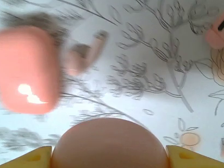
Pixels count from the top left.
[request] Checking: how far is the spot at [115, 29] from my camera right now (meters)? Number only.
[reply] 0.134
[request] What's the camera depth reading for the spot at [73, 67] (meters)? Number only.
[reply] 0.140
[request] So how far is the charging case located at [110, 164] from the spot at [213, 53] (meters)? Number only.
[reply] 0.095
[request] What is the distance between the camera and the spot at [98, 148] (meters)? Number only.
[reply] 0.075
[request] Looking at this photo, what's the depth of the charging case located at [110, 164] (meters)? Number only.
[reply] 0.074
[request] What's the z-distance of the spot at [55, 9] from the camera (meters)? Number only.
[reply] 0.135
